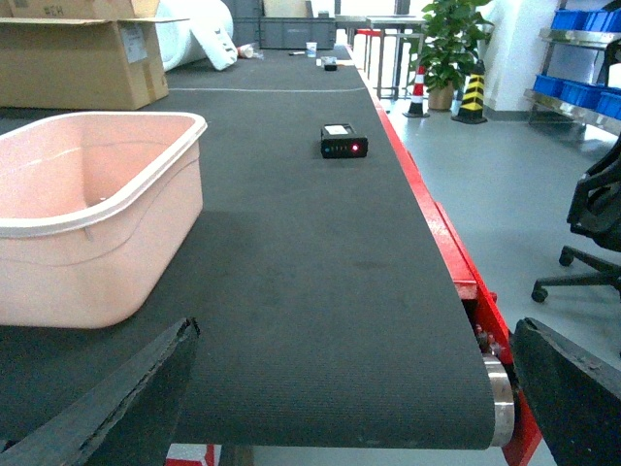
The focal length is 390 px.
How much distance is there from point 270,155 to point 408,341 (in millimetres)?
579

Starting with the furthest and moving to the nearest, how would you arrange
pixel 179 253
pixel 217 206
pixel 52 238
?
pixel 217 206, pixel 179 253, pixel 52 238

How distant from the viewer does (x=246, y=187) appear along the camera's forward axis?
70.4 centimetres

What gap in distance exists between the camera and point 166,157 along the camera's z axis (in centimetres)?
40.8

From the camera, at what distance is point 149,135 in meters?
0.57

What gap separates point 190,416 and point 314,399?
10.9cm

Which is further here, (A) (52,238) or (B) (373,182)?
(B) (373,182)

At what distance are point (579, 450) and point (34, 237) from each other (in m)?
0.37

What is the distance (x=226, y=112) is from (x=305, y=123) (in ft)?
0.91

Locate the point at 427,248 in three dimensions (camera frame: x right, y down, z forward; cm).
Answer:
(15.0, 0.8, 52.8)

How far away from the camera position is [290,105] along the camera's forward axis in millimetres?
1267

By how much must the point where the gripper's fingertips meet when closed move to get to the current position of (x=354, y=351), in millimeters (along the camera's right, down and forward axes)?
(27, 83, 274)

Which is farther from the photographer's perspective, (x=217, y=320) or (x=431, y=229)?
(x=431, y=229)

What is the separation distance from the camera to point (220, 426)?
13.28 inches

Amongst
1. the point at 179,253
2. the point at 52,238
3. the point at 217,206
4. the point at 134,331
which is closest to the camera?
the point at 52,238

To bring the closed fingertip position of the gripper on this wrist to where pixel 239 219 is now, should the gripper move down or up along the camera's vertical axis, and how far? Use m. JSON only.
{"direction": "up", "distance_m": 0.057}

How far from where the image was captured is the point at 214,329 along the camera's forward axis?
0.40 meters

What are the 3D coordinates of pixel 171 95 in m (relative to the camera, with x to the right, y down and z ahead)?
(-0.530, -0.532, 1.400)

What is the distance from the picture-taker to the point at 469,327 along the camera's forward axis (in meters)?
0.40

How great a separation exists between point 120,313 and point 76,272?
2.66 inches

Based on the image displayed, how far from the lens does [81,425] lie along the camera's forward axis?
66 millimetres

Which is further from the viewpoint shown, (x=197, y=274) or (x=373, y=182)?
(x=373, y=182)

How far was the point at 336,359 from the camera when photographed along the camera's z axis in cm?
36.8

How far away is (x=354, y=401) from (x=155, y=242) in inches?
10.38

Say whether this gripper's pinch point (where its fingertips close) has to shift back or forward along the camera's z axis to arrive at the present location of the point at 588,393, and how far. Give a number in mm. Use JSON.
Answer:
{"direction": "back", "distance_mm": 27}

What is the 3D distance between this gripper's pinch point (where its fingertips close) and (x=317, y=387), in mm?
271

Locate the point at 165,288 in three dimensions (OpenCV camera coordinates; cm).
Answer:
(-17.7, 5.5, 45.1)
